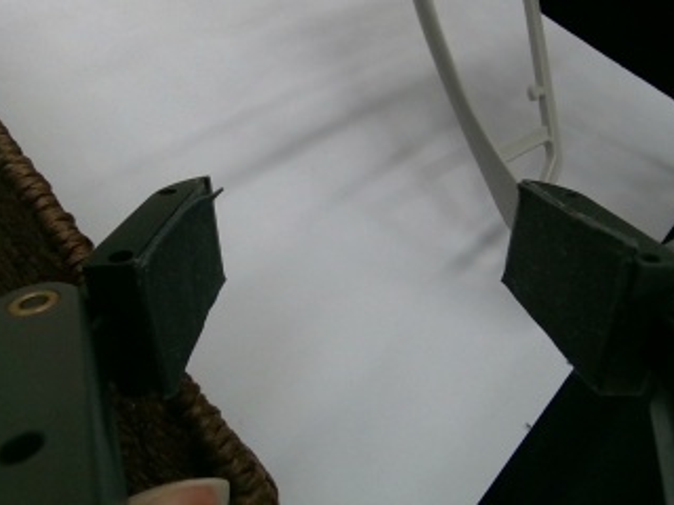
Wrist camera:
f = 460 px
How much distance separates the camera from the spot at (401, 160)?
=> 0.321 meters.
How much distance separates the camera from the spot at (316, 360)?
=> 0.228 meters.
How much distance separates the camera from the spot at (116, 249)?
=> 0.080 meters.
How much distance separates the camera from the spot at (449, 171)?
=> 0.326 meters.
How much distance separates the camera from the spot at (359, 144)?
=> 0.320 meters.
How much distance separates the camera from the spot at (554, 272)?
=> 0.097 meters.
